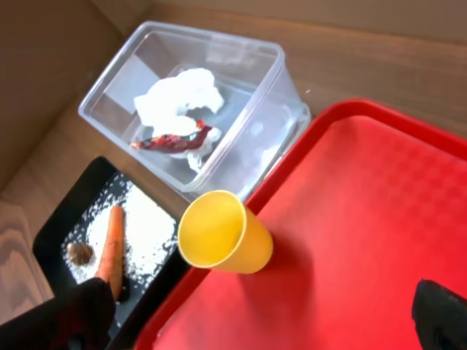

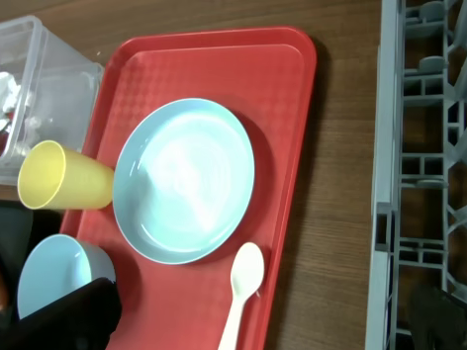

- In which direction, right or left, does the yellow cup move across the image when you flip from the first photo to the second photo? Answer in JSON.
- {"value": "left"}
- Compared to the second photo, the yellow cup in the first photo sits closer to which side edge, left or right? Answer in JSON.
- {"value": "right"}
